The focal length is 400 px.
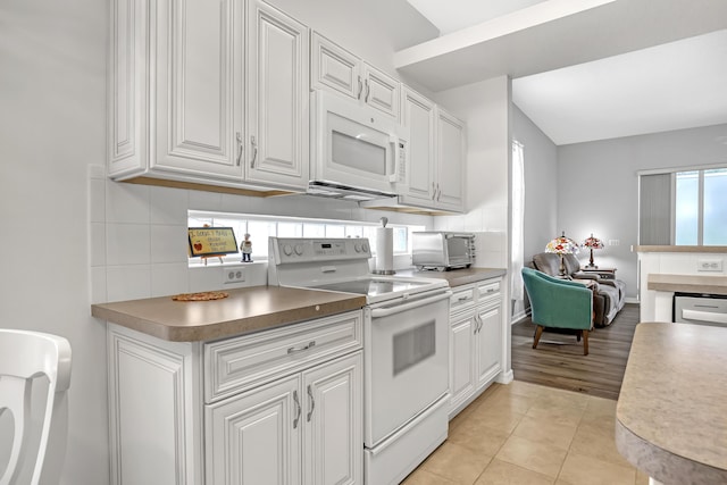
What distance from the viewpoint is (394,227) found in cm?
325

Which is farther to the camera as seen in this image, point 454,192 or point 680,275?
point 454,192

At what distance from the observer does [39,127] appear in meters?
1.36

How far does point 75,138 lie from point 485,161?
9.05 feet

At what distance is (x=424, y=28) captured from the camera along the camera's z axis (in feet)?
11.0

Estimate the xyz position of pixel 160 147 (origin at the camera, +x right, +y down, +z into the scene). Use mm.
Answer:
(-678, -319, 1354)

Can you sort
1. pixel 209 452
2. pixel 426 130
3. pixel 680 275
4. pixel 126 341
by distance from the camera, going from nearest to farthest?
pixel 209 452 < pixel 126 341 < pixel 680 275 < pixel 426 130

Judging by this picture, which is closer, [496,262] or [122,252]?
[122,252]

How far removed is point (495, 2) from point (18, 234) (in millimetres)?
3244

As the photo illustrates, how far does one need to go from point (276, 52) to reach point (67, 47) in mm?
751

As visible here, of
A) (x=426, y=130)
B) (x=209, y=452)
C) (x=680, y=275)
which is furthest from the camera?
(x=426, y=130)

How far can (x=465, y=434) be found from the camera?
93.2 inches

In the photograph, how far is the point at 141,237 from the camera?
5.27 ft

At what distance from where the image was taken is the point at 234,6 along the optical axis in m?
1.57

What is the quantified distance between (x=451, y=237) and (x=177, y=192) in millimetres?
1960

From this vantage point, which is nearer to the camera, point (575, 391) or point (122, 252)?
point (122, 252)

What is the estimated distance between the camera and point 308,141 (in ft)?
6.24

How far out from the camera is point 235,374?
123 centimetres

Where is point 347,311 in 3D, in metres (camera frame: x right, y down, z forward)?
(-0.07, 0.28, 1.63)

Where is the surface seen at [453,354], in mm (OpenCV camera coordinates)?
(552, 688, 2477)

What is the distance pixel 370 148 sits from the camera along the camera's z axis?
224 centimetres

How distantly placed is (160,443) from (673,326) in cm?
152

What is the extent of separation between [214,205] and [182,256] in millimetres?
276
